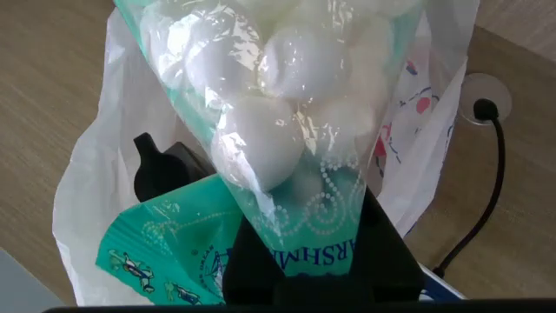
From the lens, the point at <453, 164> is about thirty centimetres away.
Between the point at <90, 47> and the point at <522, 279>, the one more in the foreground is the point at <522, 279>.
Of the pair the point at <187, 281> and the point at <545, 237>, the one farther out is the point at <545, 237>.
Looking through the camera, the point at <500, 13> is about twenty-eight centimetres away.
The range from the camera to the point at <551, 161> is twenty-nine centimetres.
